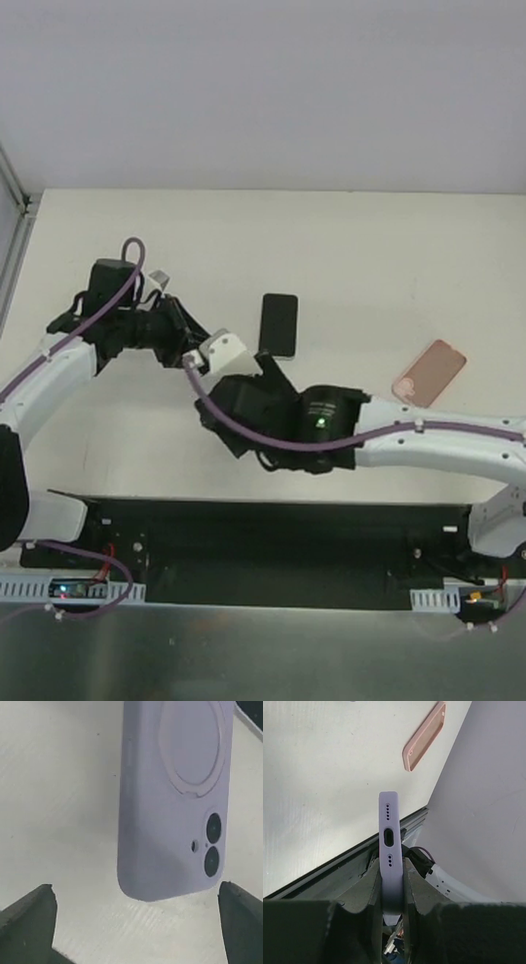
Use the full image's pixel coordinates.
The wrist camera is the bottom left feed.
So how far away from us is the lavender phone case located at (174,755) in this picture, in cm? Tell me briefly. The lavender phone case located at (174,755) sits 17.3 centimeters from the camera.
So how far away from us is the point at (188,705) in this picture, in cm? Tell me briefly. The point at (188,705) sits 17.9 centimeters from the camera.
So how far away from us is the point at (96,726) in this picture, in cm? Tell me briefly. The point at (96,726) sits 32.8 centimeters from the camera.
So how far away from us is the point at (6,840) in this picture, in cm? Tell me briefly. The point at (6,840) sits 31.6 centimeters from the camera.
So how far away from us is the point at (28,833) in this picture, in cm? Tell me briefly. The point at (28,833) sits 31.9 centimeters from the camera.
